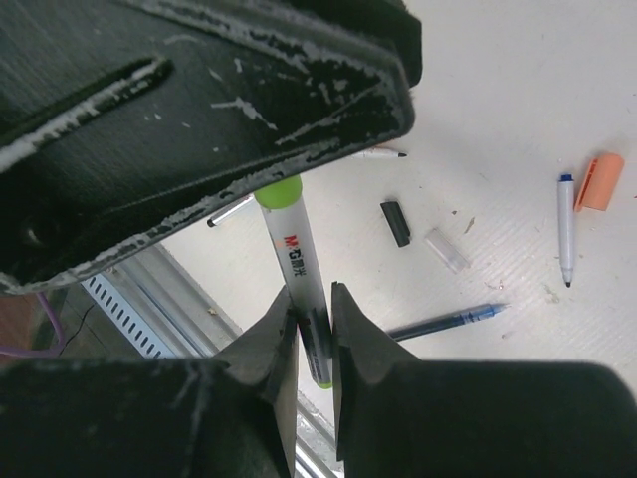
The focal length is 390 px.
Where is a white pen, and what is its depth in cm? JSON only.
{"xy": [564, 186], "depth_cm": 29.0}
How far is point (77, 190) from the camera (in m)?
0.071
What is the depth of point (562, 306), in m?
0.308
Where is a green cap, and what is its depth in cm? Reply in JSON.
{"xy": [280, 194], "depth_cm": 8.8}
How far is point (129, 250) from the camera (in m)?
0.071
